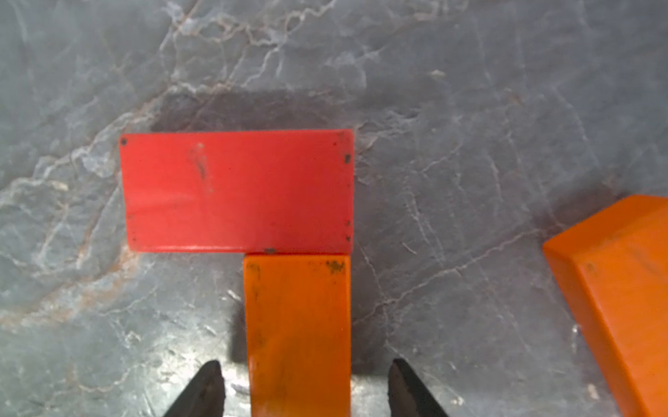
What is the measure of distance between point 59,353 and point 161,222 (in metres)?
0.069

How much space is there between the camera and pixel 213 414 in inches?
3.47

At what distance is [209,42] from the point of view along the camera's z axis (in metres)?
0.091

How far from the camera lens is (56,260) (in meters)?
0.100

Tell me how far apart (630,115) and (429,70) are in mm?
58

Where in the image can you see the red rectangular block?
(238,192)

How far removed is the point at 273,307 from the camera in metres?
0.089

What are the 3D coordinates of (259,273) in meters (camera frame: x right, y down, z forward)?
(-0.021, 0.017, 0.088)

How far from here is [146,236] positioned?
8.3 cm

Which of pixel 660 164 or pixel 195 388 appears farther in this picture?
pixel 660 164

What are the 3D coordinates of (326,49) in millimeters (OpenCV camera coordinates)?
(-2, -43, 92)

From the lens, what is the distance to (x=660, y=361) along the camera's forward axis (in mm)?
92

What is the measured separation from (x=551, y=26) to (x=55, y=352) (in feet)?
0.604

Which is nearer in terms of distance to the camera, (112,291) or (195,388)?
(195,388)

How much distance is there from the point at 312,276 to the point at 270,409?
0.040m

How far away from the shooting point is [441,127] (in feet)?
0.318

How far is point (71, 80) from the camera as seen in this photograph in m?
0.092
